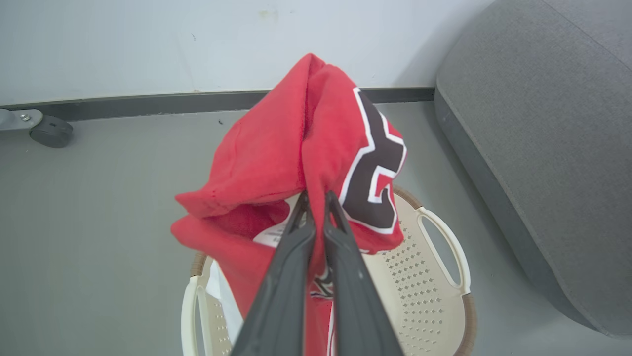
The camera sees the red clothing seen at (296, 149) at a depth of 103 mm.
The camera sees the basket seen at (419, 296) at a depth of 352 mm.
The camera sees the seat seen at (543, 149) at a depth of 349 mm.
The camera sees the spot at pixel (71, 190) at a depth of 402 mm.
